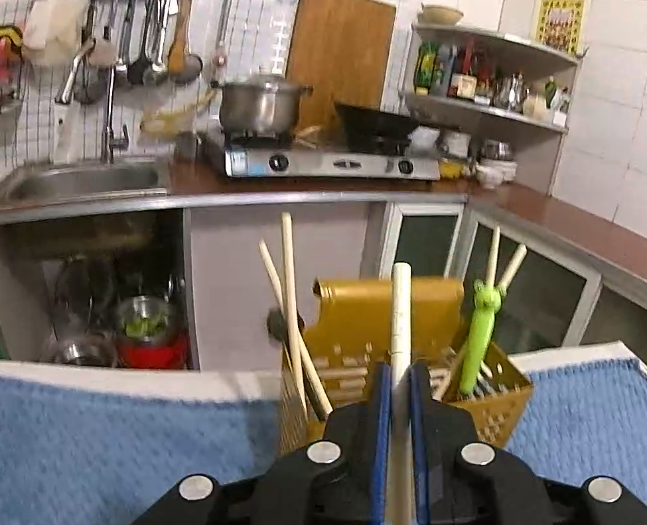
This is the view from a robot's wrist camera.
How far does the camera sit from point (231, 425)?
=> 34.0 centimeters.
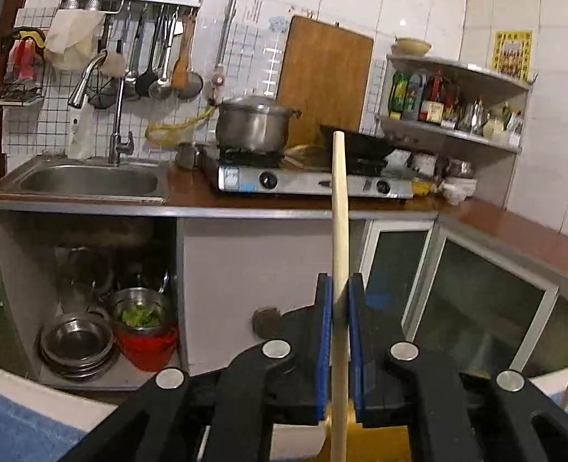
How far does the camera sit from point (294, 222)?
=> 103.3 centimeters.
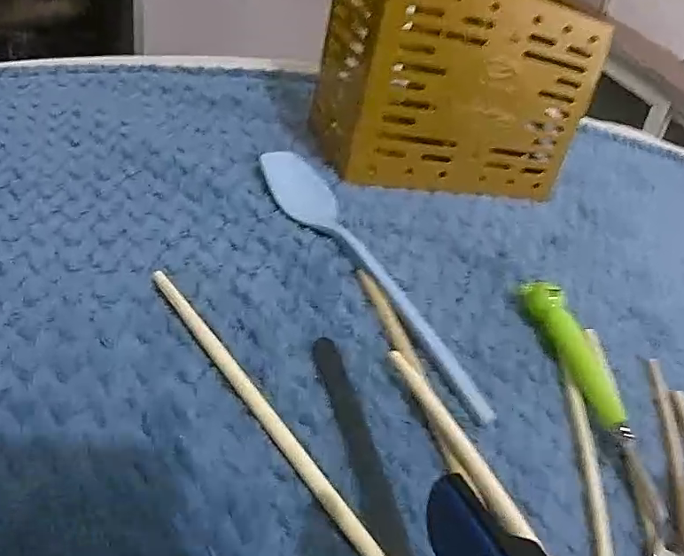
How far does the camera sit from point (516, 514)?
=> 16.8 centimeters.
